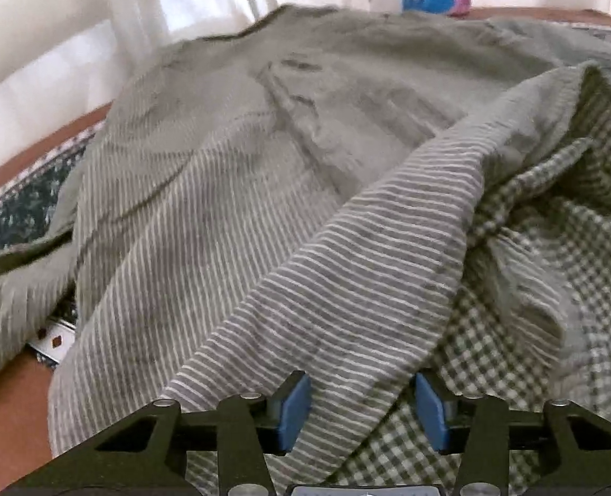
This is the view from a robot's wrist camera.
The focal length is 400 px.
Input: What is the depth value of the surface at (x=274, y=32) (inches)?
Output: 16.5 inches
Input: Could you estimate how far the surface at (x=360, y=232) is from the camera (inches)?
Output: 6.1 inches
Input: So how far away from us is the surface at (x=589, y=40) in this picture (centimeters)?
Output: 31.3 centimeters
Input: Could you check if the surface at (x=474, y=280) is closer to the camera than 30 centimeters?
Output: yes
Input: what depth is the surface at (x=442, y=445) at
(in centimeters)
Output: 8.4 centimeters
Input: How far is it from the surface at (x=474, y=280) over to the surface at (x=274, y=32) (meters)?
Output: 0.398 meters
